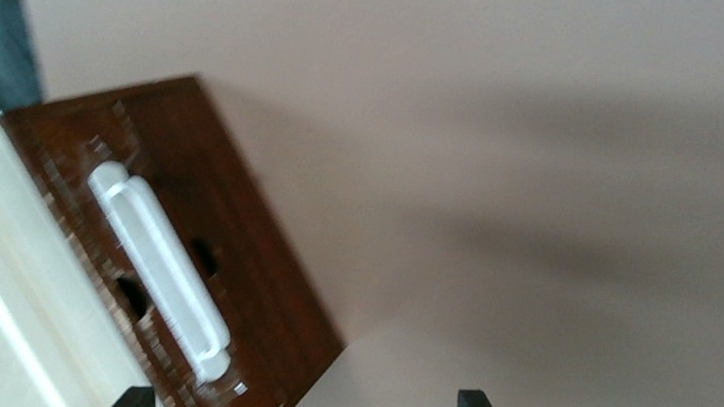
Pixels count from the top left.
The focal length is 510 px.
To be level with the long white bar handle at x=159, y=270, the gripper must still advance 10.4 in.
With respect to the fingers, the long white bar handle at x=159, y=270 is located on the left.
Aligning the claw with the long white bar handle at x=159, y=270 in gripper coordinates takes 5.5 in left and 1.8 in down.
